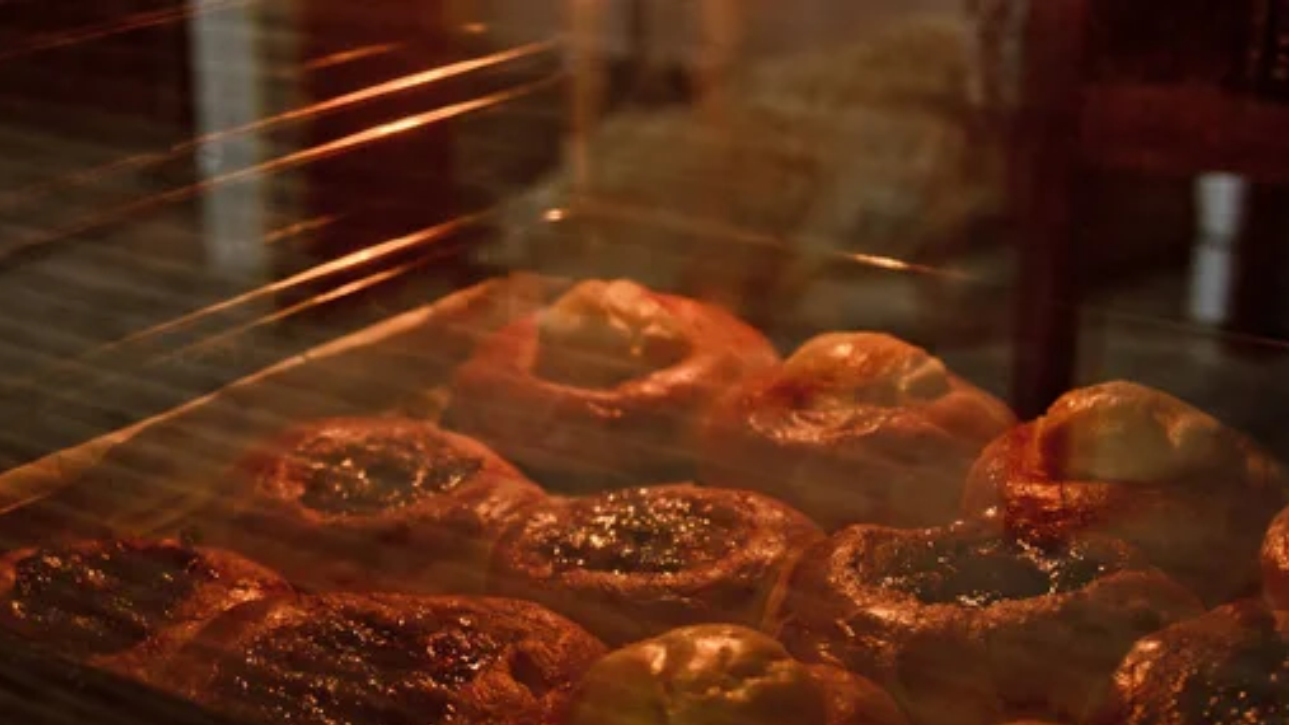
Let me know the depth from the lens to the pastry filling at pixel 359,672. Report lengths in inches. 24.8in or so.
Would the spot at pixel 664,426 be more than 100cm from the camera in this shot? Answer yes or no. no
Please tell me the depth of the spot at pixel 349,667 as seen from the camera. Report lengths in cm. Close to 63.1cm.
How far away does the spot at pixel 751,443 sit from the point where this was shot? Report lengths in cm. Around 79.0cm.
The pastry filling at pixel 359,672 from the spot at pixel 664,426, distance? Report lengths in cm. Around 20.9cm.
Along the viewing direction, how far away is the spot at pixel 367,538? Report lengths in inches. It's roughly 29.5in from the lens.
